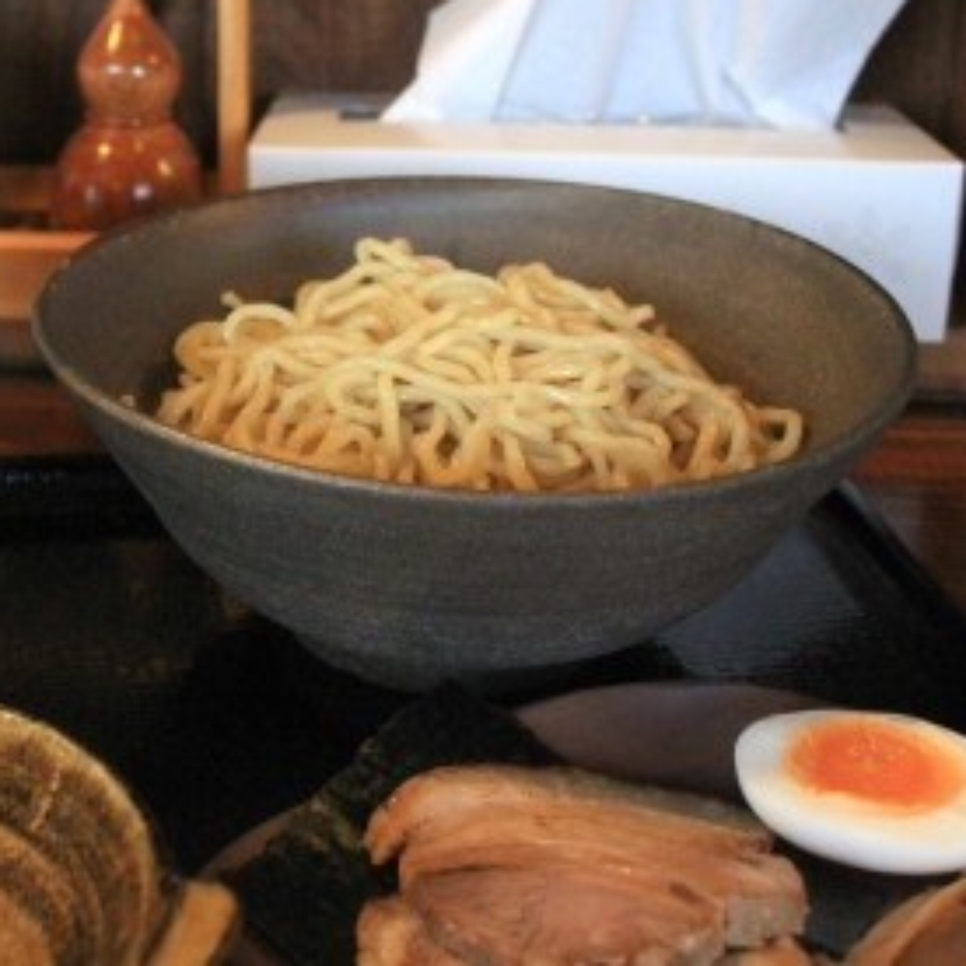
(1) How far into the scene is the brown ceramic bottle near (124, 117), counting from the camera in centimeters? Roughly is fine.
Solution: Approx. 82 cm
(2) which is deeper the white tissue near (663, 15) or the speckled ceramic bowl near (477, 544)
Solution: The white tissue
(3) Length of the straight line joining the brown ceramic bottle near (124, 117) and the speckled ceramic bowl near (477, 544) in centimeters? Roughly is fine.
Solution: Approx. 29 cm
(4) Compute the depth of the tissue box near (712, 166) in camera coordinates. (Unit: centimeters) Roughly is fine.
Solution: Approx. 77 cm
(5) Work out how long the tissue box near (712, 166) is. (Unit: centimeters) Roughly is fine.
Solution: Approx. 21 cm
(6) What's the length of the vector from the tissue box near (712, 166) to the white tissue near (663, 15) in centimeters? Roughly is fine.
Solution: Approx. 7 cm
